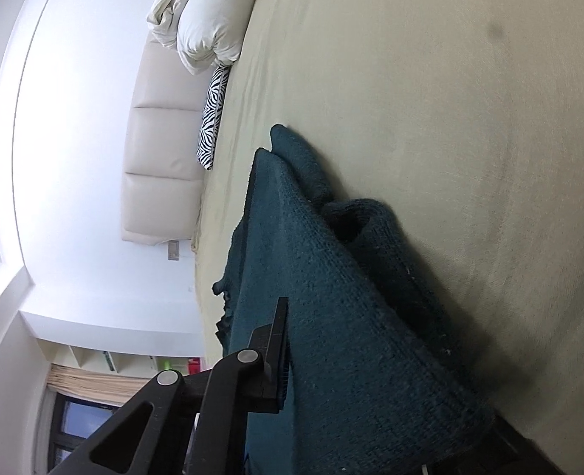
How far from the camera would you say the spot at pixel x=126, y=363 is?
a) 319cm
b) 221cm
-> b
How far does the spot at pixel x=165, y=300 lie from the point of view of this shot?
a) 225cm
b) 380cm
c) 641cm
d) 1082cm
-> a
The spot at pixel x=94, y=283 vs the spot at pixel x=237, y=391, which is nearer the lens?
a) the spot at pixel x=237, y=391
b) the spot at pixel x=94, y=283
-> a
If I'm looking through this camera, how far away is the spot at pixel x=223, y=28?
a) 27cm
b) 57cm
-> b
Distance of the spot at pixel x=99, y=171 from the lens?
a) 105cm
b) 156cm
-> b
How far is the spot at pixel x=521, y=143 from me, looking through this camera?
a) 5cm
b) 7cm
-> a
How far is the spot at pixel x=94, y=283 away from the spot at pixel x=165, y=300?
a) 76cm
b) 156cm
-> a
